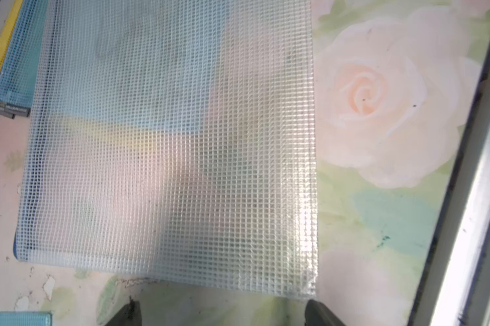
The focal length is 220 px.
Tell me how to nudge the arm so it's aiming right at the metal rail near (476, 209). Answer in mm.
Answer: 120mm to the right and 30mm up
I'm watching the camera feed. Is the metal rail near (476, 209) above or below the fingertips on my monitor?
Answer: above
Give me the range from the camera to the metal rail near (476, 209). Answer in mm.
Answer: 103mm
